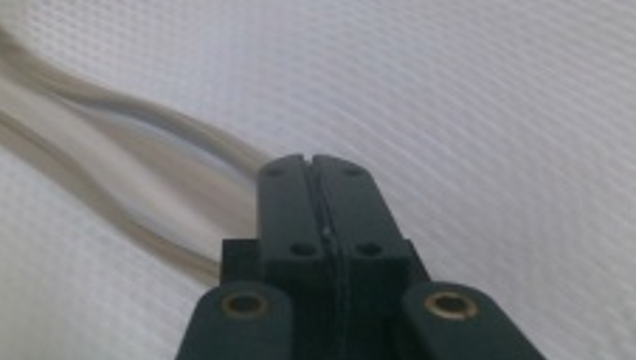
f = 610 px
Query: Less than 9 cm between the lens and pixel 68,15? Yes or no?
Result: No.
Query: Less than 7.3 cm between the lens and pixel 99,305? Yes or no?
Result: No.
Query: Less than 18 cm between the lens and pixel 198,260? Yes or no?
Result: Yes.
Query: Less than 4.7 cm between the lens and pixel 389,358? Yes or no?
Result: No.
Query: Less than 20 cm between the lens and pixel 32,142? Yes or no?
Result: Yes.
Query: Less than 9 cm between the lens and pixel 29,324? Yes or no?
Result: No.
